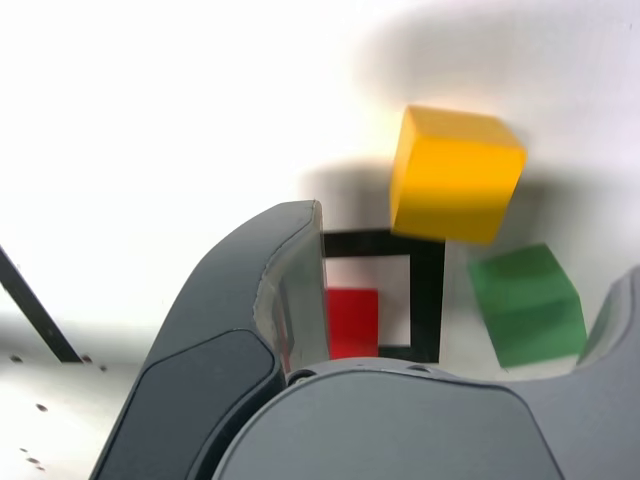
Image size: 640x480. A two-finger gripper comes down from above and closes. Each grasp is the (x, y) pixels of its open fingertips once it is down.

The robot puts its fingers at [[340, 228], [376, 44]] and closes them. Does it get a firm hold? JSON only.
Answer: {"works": false, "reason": "slips"}

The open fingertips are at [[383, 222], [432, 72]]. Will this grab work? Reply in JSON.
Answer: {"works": true}

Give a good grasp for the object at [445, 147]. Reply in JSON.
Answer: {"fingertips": [[424, 242], [486, 62]]}

